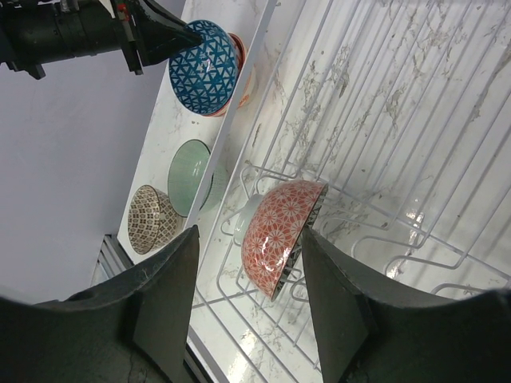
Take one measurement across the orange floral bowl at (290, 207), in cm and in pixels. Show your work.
True size: about 9.4 cm
Edge pixels: (254, 283), (301, 180)
Size in pixels = sqrt((301 - 254)^2 + (283 - 180)^2) = 113 px
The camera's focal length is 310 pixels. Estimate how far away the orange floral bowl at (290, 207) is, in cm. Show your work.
Depth = focal length * true size / size in pixels = 310 * 9.4 / 113 = 25.8 cm
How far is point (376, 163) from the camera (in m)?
0.313
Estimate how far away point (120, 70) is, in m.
0.669
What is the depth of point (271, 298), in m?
0.254
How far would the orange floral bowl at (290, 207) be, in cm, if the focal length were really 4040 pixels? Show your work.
Depth = focal length * true size / size in pixels = 4040 * 9.4 / 113 = 336.1 cm
